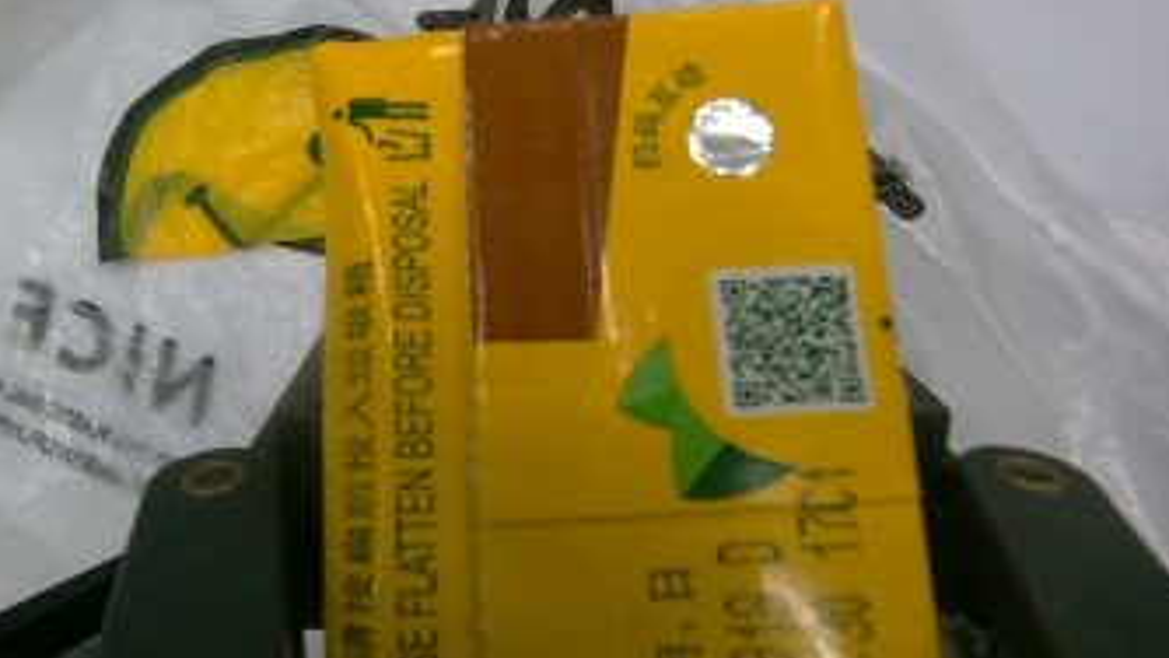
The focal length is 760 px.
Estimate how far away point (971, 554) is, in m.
0.068
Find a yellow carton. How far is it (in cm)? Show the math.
Position in the image: (624, 558)
Endpoints: (326, 396), (899, 369)
Span in pixels = √((899 − 326)² + (396 − 369)²) = 574 px
Physical span ≈ 5.2 cm
Depth = focal length × physical span ÷ span in pixels = 760 × 5.2 ÷ 574 = 6.9 cm
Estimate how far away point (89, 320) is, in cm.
15.9
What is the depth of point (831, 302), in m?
0.070
